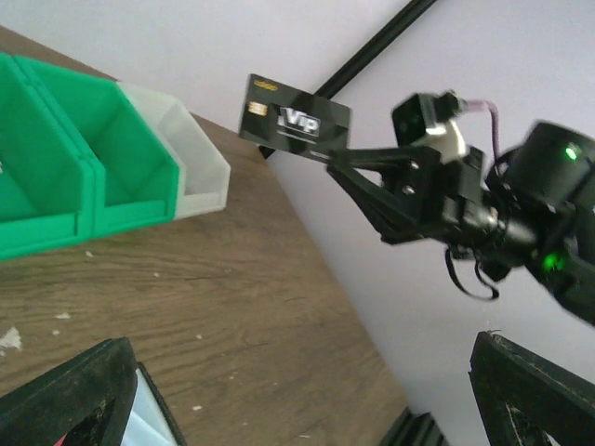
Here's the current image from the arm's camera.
Question: From this vantage point, how far off is the spot at (258, 326)?
Options: 720mm | 498mm
Answer: 498mm

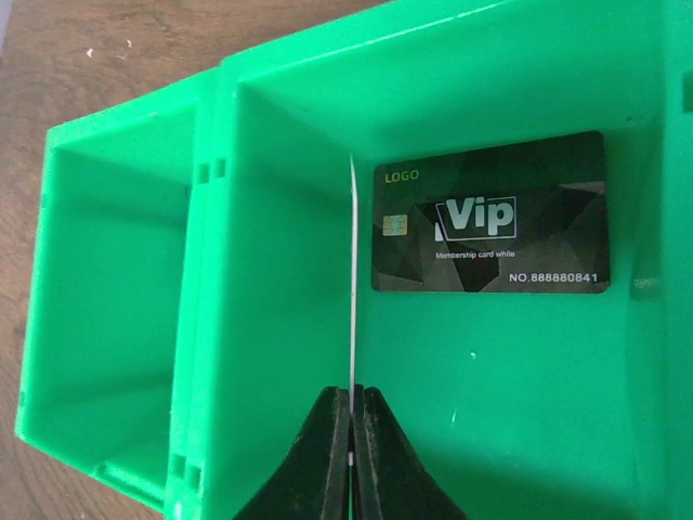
Question: From this vantage point, how far off is the spot at (425, 85)?
Options: 20mm | 36mm | 64mm | 115mm
Answer: 115mm

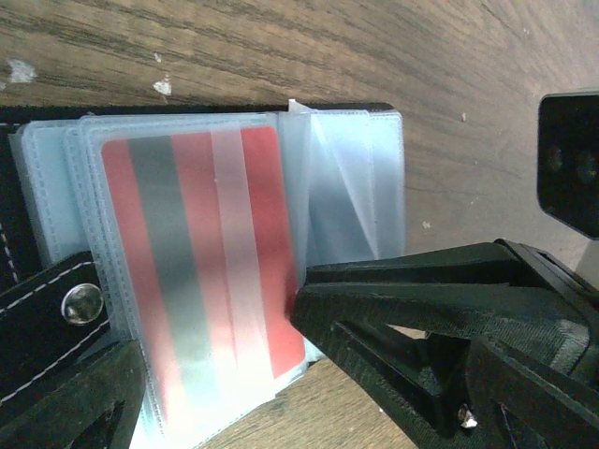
Question: From this vantage point, how far off is the spot at (207, 291)?
Options: 107mm | 400mm | 774mm | 207mm
Answer: 107mm

